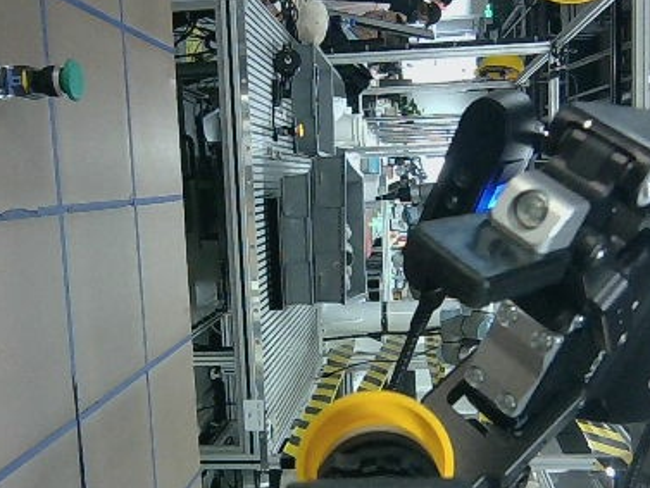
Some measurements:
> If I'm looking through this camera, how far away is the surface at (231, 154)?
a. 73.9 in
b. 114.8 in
a.
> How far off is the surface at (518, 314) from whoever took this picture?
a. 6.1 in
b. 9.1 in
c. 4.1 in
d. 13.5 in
b.
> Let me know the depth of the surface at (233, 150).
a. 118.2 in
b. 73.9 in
b.
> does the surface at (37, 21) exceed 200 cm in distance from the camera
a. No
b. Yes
a.
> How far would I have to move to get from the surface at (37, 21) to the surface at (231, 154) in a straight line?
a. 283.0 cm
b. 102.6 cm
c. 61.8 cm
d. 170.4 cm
b.
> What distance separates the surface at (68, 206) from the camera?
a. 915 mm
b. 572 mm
a.
